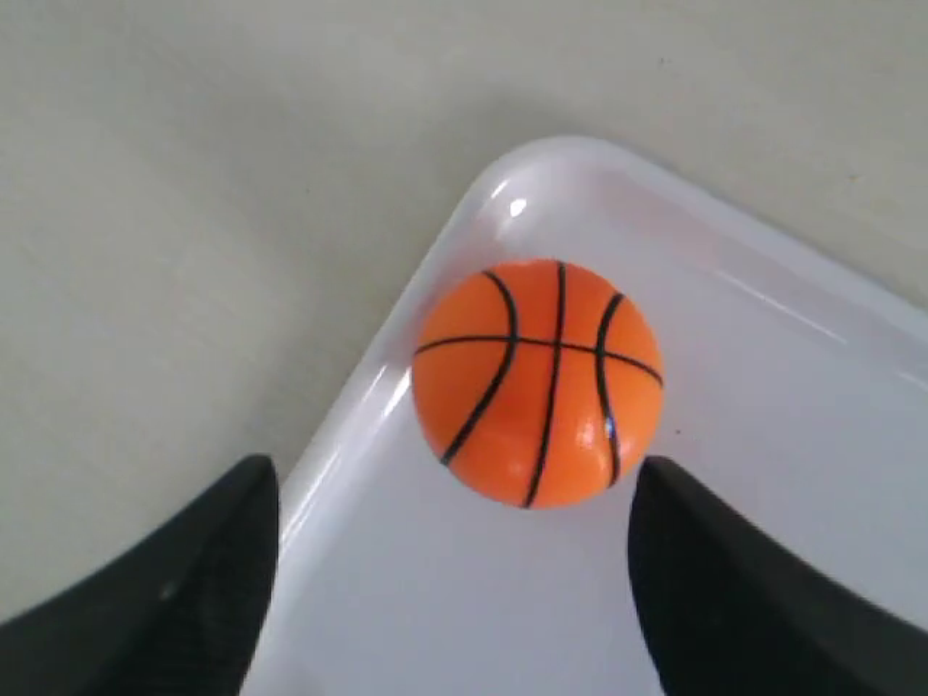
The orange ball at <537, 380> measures 0.06 m across.
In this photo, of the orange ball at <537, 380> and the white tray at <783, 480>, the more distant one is the white tray.
